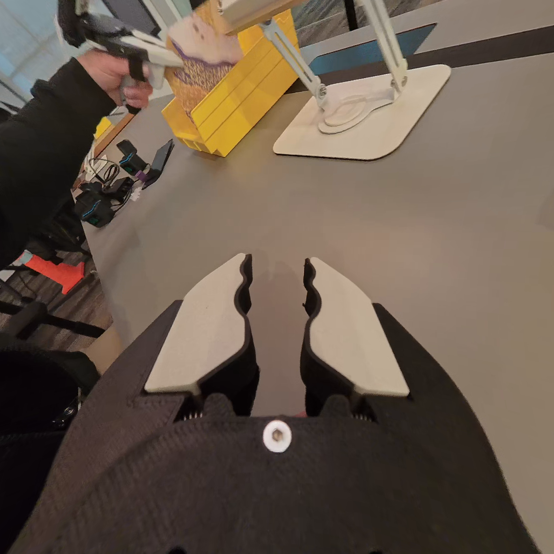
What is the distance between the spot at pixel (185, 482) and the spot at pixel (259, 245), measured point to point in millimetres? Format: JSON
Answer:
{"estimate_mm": 287}
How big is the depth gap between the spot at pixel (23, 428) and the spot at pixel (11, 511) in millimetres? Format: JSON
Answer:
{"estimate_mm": 51}
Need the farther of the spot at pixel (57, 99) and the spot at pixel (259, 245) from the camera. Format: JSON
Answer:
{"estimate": "spot at pixel (57, 99)"}
